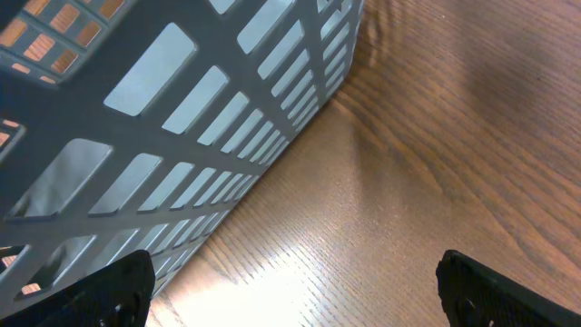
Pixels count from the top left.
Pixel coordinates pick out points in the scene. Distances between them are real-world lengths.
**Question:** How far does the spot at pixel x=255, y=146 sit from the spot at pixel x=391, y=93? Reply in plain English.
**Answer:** The vector from the spot at pixel x=391, y=93 to the spot at pixel x=255, y=146 has a length of 6 inches.

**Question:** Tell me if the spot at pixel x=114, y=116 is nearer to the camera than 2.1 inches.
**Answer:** no

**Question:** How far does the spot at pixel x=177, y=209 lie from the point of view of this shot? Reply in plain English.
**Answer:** The spot at pixel x=177, y=209 is at a depth of 6 inches.

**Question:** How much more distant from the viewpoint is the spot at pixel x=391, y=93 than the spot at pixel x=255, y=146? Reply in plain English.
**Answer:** Compared with the spot at pixel x=255, y=146, the spot at pixel x=391, y=93 is farther from the lens by 4 inches.

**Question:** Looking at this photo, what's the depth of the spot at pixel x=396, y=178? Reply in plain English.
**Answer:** The spot at pixel x=396, y=178 appears at a camera distance of 10 inches.

